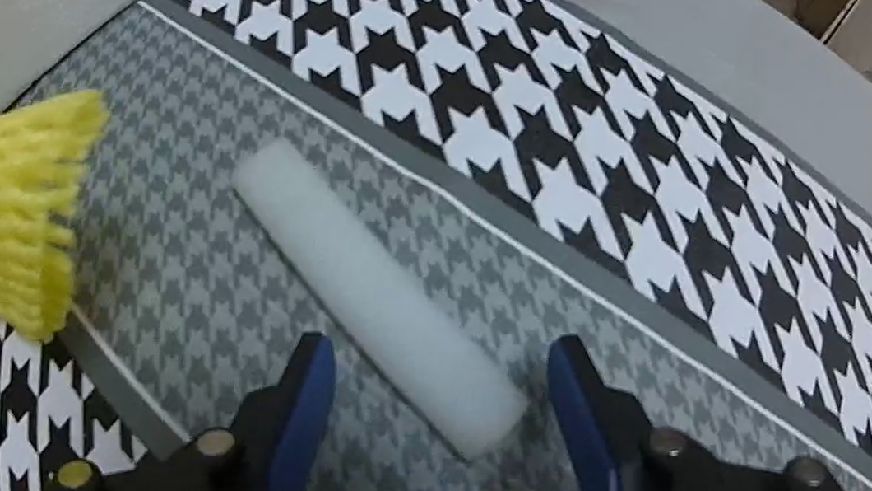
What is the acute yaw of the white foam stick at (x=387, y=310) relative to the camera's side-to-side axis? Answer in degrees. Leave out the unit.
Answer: 48
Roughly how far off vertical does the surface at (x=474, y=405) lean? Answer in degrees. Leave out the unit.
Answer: 79
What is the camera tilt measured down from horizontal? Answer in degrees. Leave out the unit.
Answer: 60
